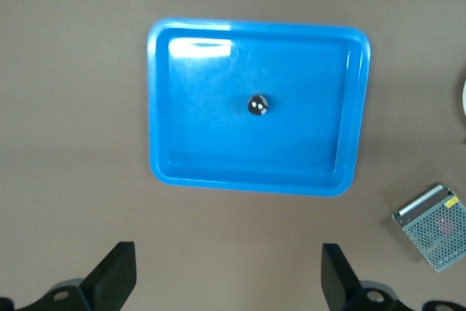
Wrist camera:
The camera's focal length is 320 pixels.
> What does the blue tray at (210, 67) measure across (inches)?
~13.1 inches
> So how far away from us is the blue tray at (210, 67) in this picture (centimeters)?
~50.7 centimeters
